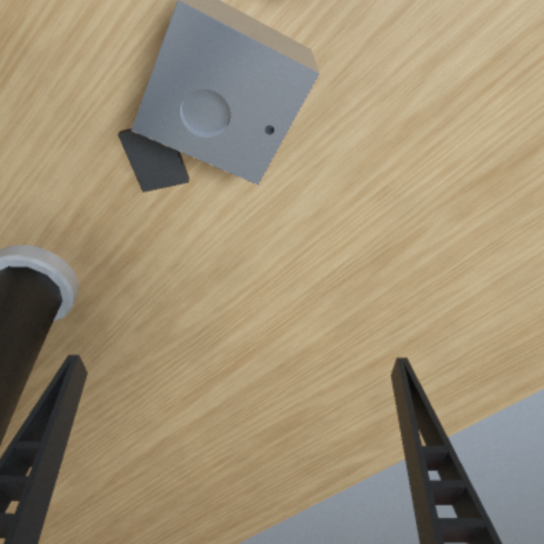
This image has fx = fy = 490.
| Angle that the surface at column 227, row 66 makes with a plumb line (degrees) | 90 deg |
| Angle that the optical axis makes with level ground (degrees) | 51 deg |
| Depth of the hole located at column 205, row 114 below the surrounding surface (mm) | 8 millimetres |
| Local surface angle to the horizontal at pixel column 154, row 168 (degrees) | 0 deg |
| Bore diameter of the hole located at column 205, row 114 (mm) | 35 millimetres |
